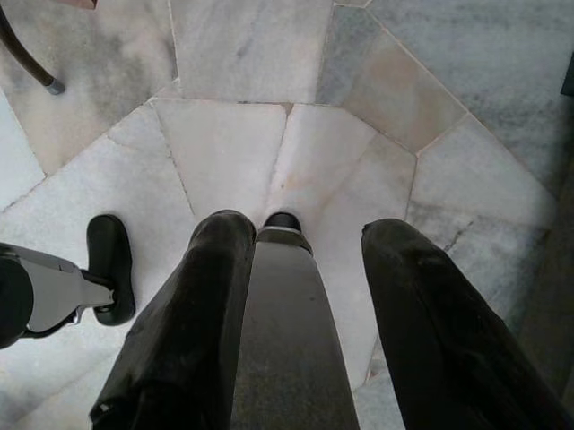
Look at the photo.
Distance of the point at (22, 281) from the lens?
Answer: 0.339 meters.
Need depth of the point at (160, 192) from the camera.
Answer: 0.629 meters.
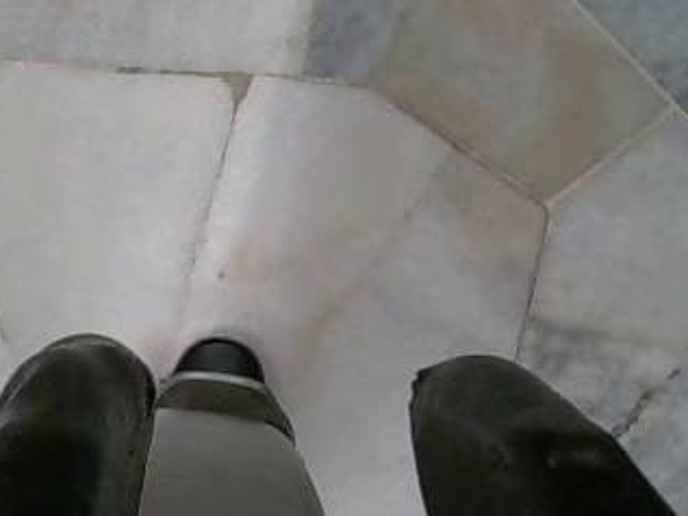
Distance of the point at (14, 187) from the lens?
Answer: 0.600 meters.
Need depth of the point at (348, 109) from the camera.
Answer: 0.632 meters.
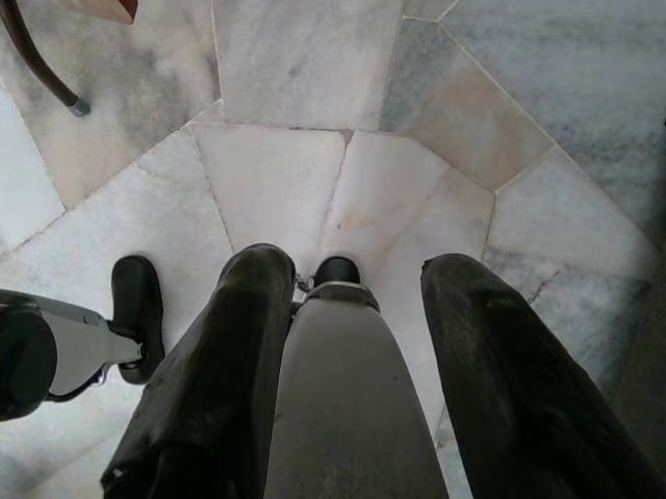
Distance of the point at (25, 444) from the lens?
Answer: 0.651 meters.
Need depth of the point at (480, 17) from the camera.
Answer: 0.608 meters.
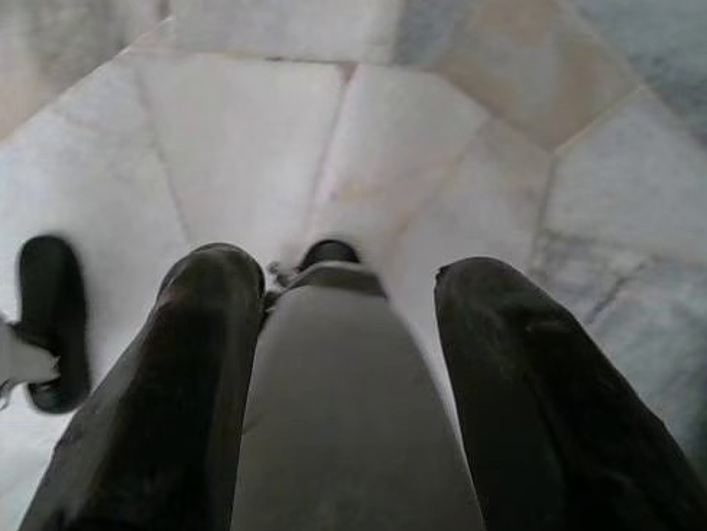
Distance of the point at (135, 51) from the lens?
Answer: 0.588 meters.
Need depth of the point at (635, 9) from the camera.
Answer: 0.614 meters.
